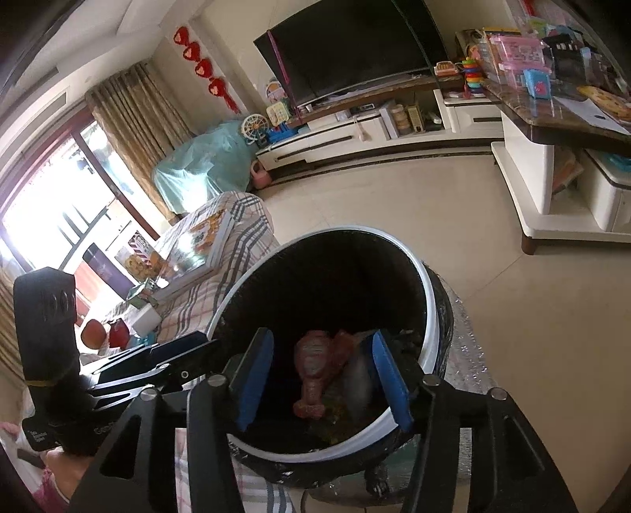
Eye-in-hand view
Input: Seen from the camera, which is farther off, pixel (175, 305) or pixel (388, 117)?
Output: pixel (388, 117)
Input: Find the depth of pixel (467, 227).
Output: 78.3 centimeters
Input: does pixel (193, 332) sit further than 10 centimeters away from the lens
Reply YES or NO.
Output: YES
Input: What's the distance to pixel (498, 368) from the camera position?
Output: 44.0 centimeters
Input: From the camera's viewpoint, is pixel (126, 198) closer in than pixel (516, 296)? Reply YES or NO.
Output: NO
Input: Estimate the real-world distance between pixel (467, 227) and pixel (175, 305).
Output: 92.5 centimeters
